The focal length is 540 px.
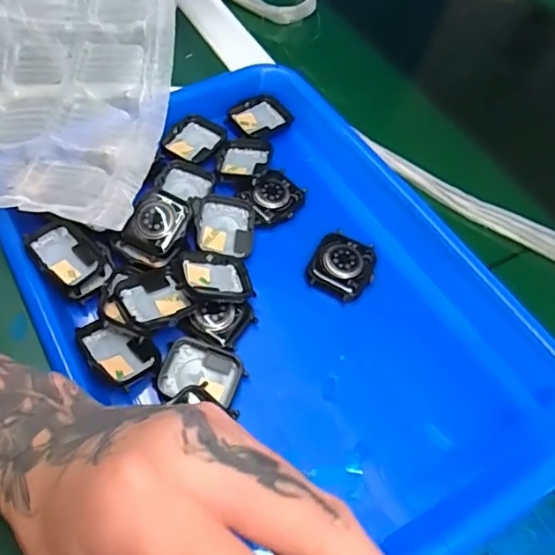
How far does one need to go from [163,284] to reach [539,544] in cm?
23.8

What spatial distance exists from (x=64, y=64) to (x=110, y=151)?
0.087 meters

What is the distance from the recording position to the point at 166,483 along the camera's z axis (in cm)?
14.4

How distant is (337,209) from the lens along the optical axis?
37.7 cm

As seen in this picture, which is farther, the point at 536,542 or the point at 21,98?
the point at 21,98

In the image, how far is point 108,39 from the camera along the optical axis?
36.3cm

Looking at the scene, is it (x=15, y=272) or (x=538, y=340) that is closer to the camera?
(x=15, y=272)

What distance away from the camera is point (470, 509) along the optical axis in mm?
281

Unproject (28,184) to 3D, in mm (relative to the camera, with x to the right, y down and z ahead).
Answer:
(-154, -58, 312)

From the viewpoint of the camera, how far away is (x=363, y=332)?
0.346 meters

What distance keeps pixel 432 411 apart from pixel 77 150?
0.267 metres

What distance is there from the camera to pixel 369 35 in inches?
57.64

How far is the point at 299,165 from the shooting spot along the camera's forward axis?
39.5 centimetres

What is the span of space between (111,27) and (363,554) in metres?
0.360

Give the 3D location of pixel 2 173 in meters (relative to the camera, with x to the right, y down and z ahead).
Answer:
(-0.178, -0.067, 0.323)

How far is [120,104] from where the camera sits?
1.154 feet

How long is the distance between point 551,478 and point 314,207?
0.202 m

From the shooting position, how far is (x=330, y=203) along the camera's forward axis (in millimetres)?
380

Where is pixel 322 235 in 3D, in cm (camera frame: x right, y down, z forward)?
(2.7, -2.9, 36.9)

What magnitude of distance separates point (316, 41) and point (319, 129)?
3.716ft
